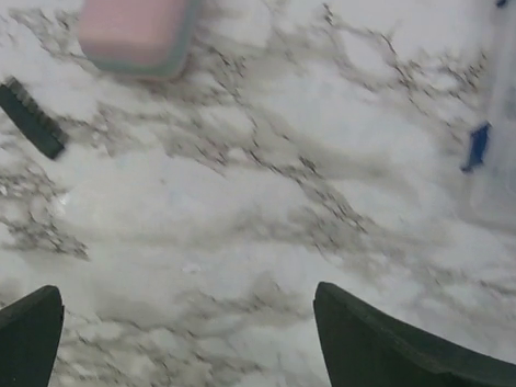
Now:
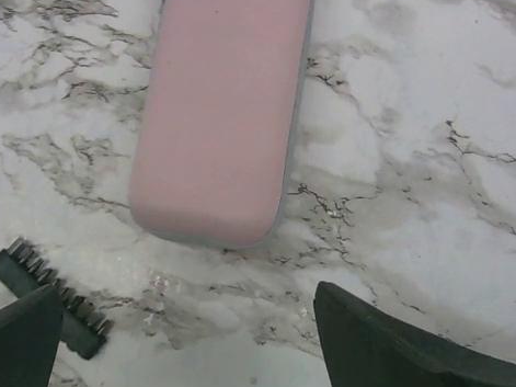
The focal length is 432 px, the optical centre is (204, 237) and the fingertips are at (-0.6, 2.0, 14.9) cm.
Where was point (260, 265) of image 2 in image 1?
[176, 103]
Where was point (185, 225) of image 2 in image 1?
[111, 48]
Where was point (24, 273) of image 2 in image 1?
[16, 103]
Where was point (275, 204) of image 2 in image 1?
[171, 31]
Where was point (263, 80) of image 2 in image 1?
out of view
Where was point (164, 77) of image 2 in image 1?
out of view
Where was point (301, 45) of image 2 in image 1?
out of view
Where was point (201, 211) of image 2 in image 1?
[120, 37]
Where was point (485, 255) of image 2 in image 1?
[342, 102]
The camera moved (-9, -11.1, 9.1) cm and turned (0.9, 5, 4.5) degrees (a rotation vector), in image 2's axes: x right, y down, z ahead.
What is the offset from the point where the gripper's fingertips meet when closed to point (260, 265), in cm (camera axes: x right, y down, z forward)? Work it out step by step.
Same point in image 1: (176, 103)
Lens distortion: small
Corrected for the turn = (176, 103) rotated by (-0.9, -5, -4.5) degrees = (128, 113)
Parallax in y = 113 − 265 = -152 px
Pixels from centre = 113 − 237 = -124 px
Depth = (focal length × move down − pixels from centre × move ahead) / parallax = (432 × (-11.1) − (-124) × 9.1) / (-152) = (-4795.2 − (-1128.4)) / (-152) = -3666.8 / (-152) = 24.1 cm
Right of the camera = (x − centre x) × depth / focal length = (260 − 204) × 24.1 / 432 = 3.1 cm
Down from the camera = (y − centre y) × depth / focal length = (265 − 237) × 24.1 / 432 = 1.6 cm
Offset = (right, down, depth) − fingertips = (3.1, 1.6, 24.1) − (-0.6, 2.0, 14.9) = (3.7, -0.4, 9.2) cm
Between the fingers? no
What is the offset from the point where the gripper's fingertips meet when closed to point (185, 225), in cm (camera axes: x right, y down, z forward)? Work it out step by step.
Same point in image 1: (111, 48)
Lens distortion: small
Corrected for the turn = (111, 48) rotated by (-0.9, -5, -4.5) degrees = (57, 61)
Parallax in y = 61 − 225 = -164 px
Pixels from centre = 61 − 237 = -176 px
Depth = (focal length × move down − pixels from centre × move ahead) / parallax = (432 × (-11.1) − (-176) × 9.1) / (-164) = (-4795.2 − (-1601.6)) / (-164) = -3193.6 / (-164) = 19.5 cm
Right of the camera = (x − centre x) × depth / focal length = (185 − 204) × 19.5 / 432 = -0.9 cm
Down from the camera = (y − centre y) × depth / focal length = (225 − 237) × 19.5 / 432 = -0.5 cm
Offset = (right, down, depth) − fingertips = (-0.9, -0.5, 19.5) − (-0.6, 2.0, 14.9) = (-0.3, -2.5, 4.6) cm
Between the fingers? no
